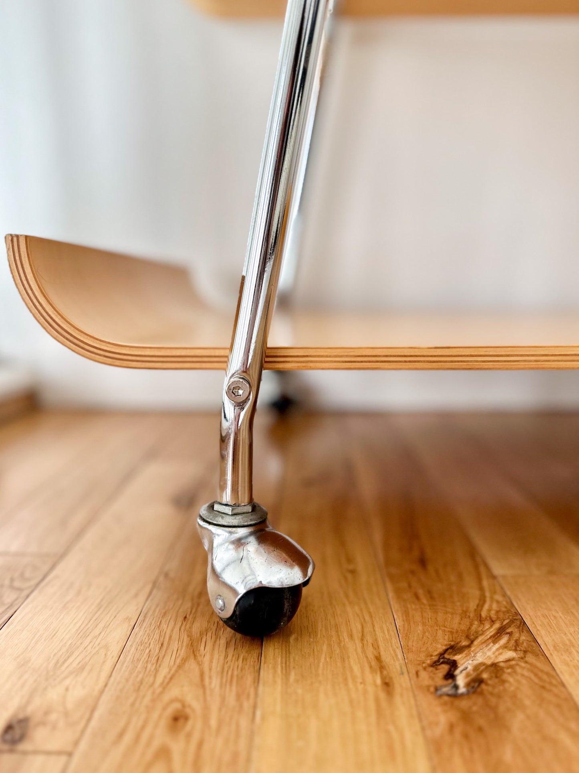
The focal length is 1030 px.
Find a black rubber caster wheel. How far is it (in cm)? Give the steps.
Pixel: (265, 610)
Edge pixels: (225, 624), (301, 594)
Span in pixels = √((301 − 225)² + (624 − 594)²) = 82 px
Physical span ≈ 4.3 cm
Distance from the camera = focal length × physical span / span in pixels = 1030 × 4.3 / 82 = 54.0 cm
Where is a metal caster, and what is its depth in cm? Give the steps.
Pixel: (252, 572)
Edge pixels: (214, 502), (282, 627)
Span in pixels = √((282 − 214)² + (627 − 502)²) = 142 px
Physical span ≈ 7.5 cm
Distance from the camera = focal length × physical span / span in pixels = 1030 × 7.5 / 142 = 54.4 cm
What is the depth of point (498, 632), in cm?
57.6
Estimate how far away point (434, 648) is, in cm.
55.9
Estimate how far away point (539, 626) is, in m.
0.58
